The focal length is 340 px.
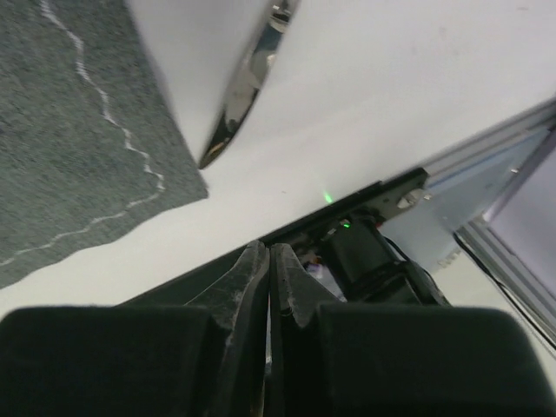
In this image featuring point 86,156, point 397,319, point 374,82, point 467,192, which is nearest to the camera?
point 397,319

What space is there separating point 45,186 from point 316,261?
0.284m

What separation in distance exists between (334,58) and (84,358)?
0.183m

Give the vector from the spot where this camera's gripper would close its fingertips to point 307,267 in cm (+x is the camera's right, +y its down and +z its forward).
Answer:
(3.8, 5.1, 23.9)

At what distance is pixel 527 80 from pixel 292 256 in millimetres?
299

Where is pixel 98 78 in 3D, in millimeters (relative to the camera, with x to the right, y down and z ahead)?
(-70, -50, 134)

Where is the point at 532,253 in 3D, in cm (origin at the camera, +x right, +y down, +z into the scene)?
(38.9, 7.2, 51.0)

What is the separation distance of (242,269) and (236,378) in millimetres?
51

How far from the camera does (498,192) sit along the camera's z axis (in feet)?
1.694

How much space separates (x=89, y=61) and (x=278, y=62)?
0.083 meters

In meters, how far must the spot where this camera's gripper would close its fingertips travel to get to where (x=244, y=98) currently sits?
0.079

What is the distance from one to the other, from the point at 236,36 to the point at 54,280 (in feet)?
0.626

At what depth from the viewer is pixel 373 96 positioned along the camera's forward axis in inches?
8.60

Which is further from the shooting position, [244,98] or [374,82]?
[374,82]

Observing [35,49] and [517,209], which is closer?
[35,49]

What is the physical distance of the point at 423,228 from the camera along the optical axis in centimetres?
49.5

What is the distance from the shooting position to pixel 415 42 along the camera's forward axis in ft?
0.645

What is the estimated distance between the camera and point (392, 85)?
0.218 m

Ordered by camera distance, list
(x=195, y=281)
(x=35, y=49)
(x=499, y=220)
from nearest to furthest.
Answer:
(x=35, y=49), (x=195, y=281), (x=499, y=220)

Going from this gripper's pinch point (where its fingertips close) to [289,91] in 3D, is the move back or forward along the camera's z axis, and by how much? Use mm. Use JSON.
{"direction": "forward", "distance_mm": 35}

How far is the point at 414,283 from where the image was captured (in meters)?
0.262

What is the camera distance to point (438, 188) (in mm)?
397

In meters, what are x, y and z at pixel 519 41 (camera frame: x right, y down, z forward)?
(0.175, -0.118, 0.241)

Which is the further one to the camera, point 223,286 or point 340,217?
point 340,217

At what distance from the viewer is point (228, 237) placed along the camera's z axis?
27.6 centimetres

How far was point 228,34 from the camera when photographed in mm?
145

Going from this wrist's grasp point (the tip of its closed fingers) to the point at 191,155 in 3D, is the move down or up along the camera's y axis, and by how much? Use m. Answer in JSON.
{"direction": "up", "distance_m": 0.046}
